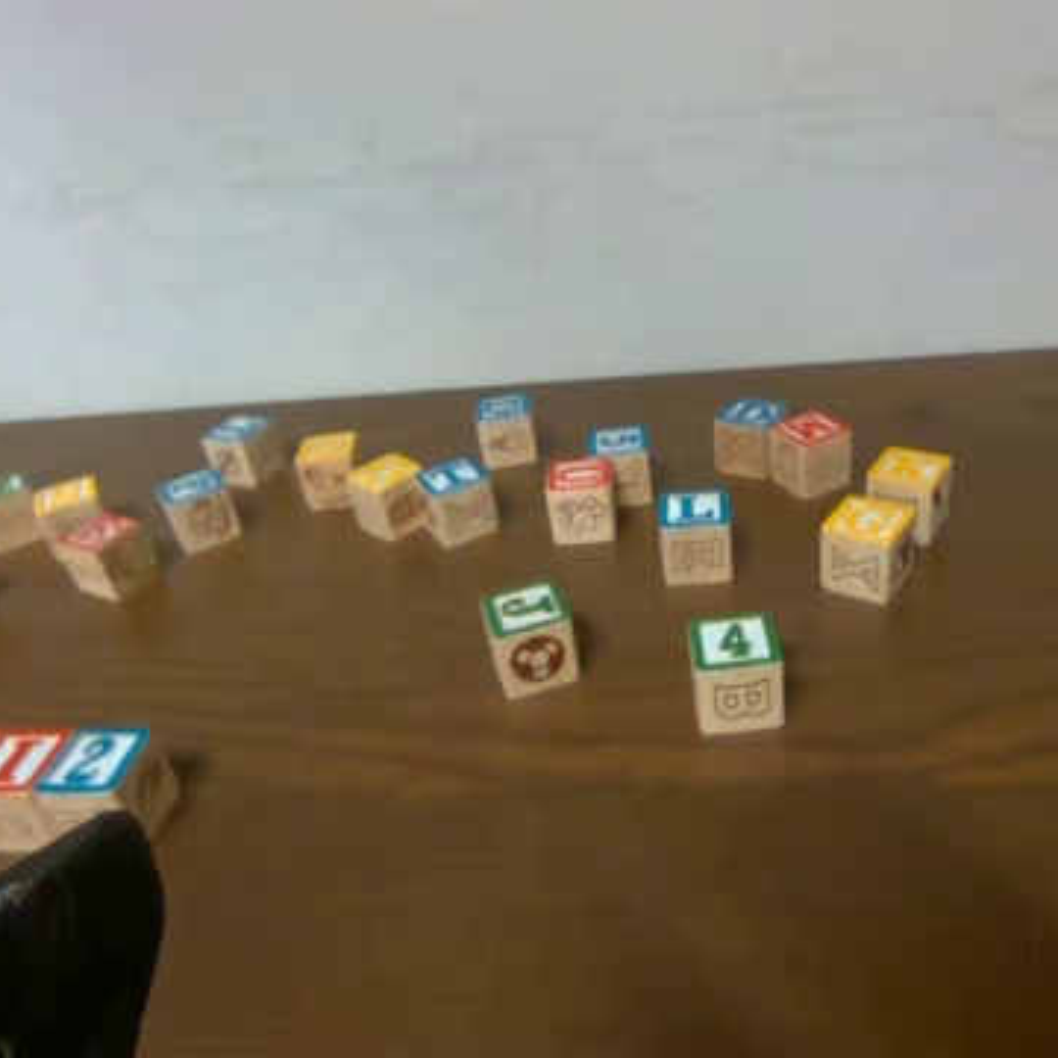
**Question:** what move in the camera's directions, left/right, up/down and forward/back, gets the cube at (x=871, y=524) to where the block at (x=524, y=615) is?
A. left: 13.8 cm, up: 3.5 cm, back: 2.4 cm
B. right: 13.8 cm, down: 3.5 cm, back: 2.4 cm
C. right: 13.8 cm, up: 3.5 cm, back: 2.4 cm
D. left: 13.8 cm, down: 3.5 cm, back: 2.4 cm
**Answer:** D

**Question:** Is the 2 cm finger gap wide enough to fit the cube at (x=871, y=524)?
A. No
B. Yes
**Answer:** A

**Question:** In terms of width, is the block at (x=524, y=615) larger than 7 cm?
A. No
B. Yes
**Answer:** A

